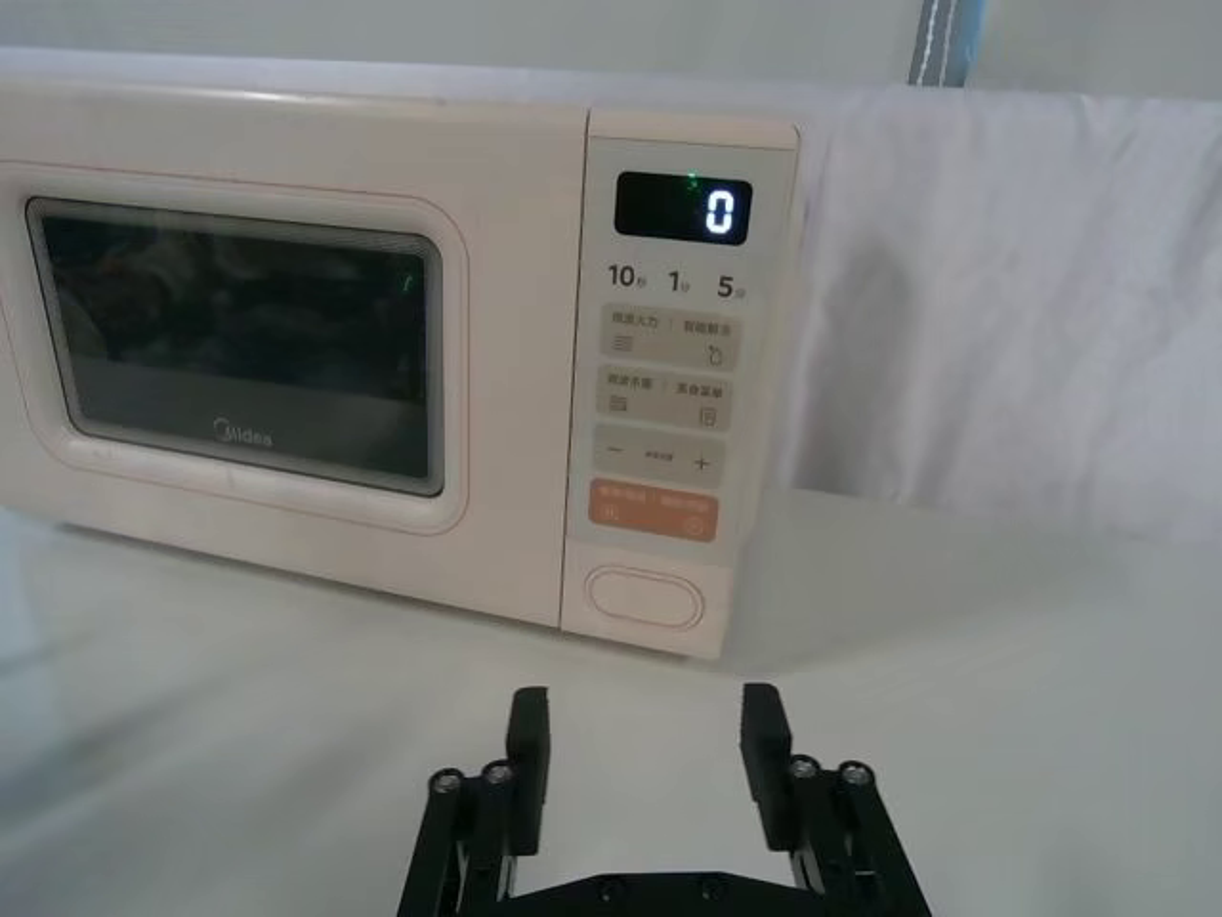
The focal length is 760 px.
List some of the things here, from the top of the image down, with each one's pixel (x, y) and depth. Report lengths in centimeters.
white cloth curtain: [1014, 308], 59.2 cm
white microwave oven: [495, 358], 33.3 cm

